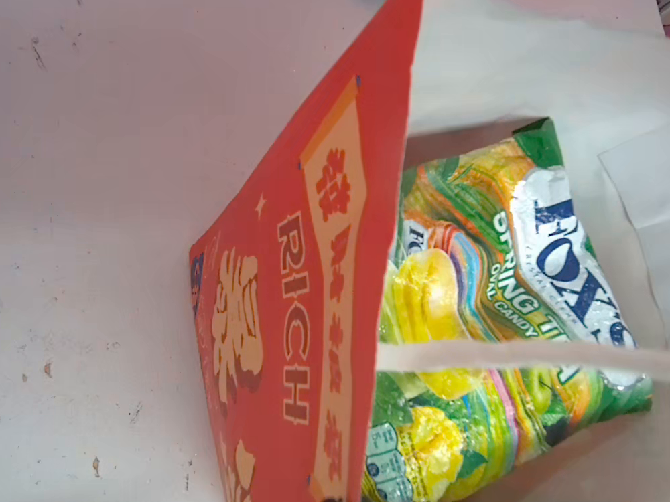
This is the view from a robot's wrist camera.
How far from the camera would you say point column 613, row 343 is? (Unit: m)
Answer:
0.184
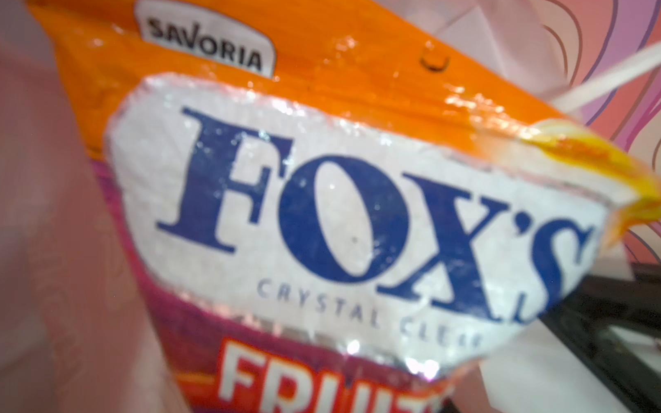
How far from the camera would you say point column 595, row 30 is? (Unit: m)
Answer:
0.341
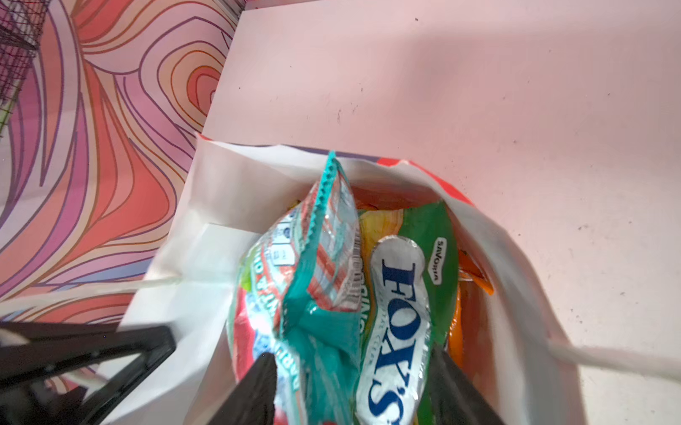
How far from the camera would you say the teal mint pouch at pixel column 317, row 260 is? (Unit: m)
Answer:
0.116
